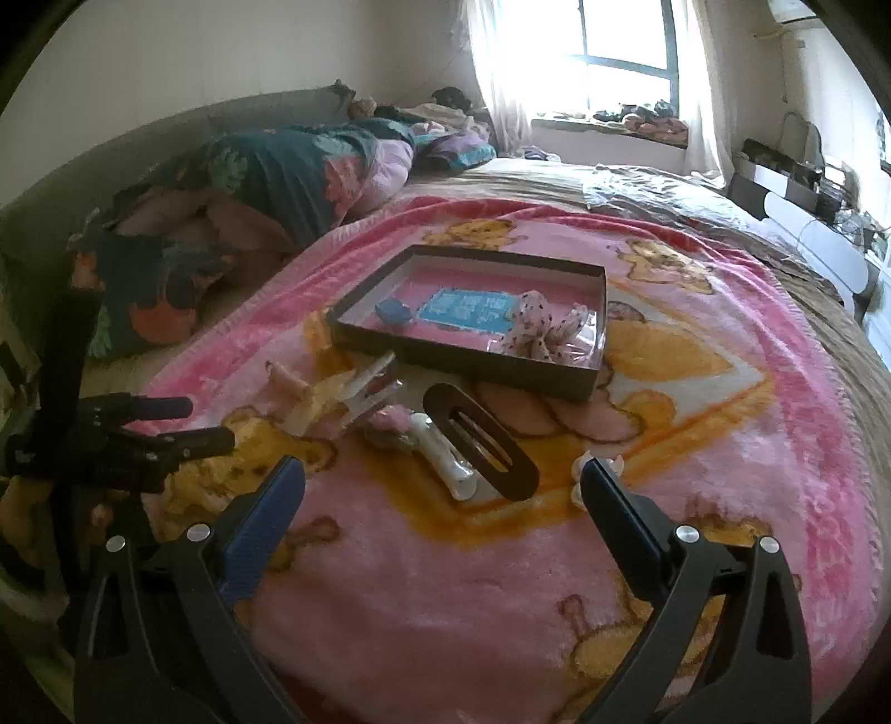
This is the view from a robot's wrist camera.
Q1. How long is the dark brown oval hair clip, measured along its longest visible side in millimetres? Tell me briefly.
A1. Probably 110 millimeters.

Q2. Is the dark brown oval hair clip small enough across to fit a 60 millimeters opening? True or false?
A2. True.

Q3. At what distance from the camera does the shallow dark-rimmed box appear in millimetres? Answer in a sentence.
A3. It's roughly 290 millimeters from the lens.

